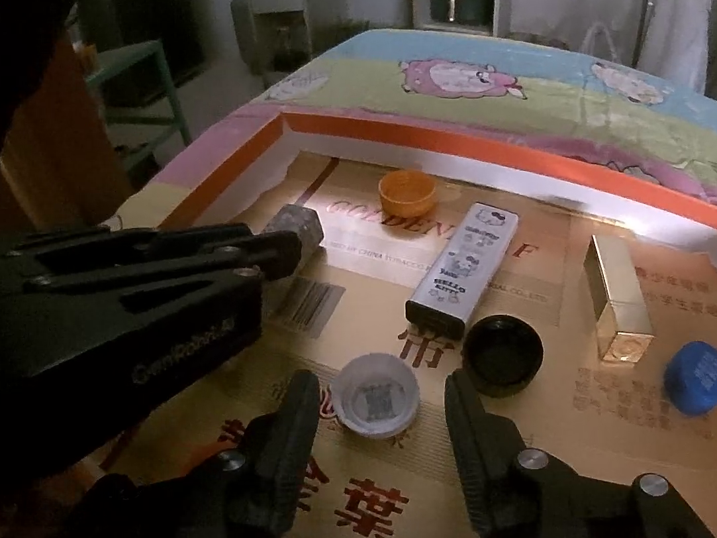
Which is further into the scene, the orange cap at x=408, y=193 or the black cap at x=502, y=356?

the orange cap

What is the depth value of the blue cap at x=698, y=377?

around 12.3 centimeters

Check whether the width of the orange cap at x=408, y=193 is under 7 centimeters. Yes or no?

yes

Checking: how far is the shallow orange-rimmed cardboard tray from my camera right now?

around 20.3 centimeters

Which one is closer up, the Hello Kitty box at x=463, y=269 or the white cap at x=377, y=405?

the white cap

